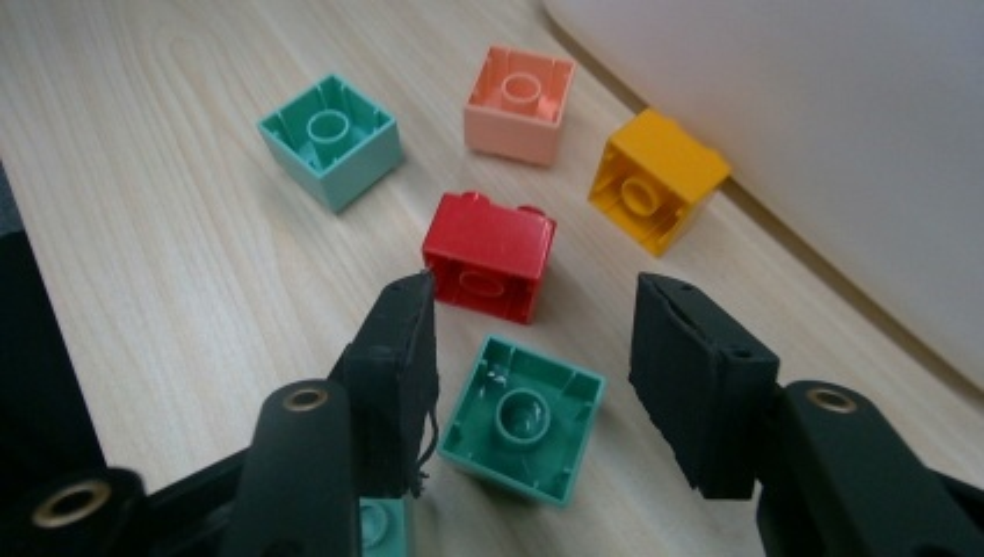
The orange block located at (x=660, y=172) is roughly 1.2 in across.
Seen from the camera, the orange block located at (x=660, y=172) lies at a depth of 5.5 in.
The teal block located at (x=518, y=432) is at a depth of 4.9 in.
